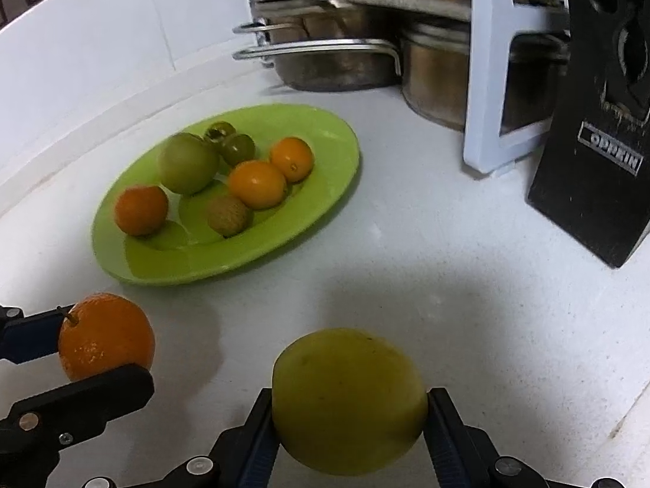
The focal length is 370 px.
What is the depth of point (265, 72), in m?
0.442
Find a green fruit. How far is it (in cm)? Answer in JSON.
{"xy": [188, 162], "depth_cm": 23.0}
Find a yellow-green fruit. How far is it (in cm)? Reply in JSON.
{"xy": [349, 399], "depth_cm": 9.4}
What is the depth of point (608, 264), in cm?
18.9
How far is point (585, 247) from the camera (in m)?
0.199
